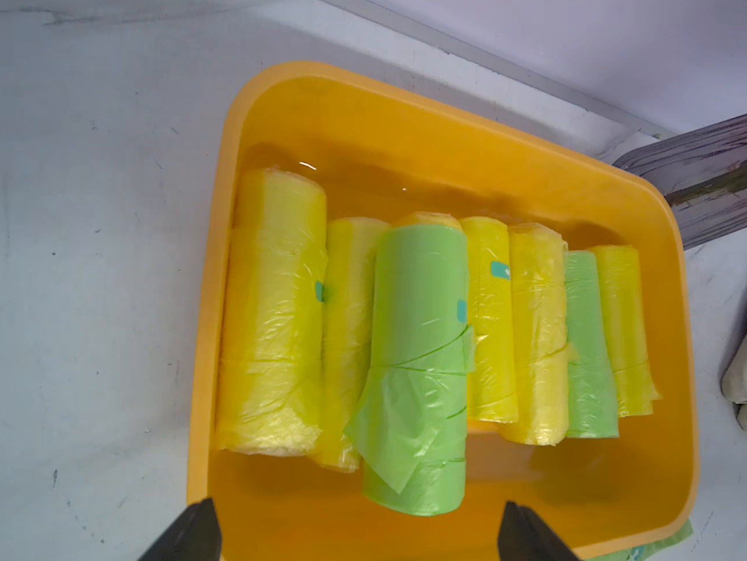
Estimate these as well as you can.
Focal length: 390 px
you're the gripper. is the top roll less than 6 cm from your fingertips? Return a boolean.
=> False
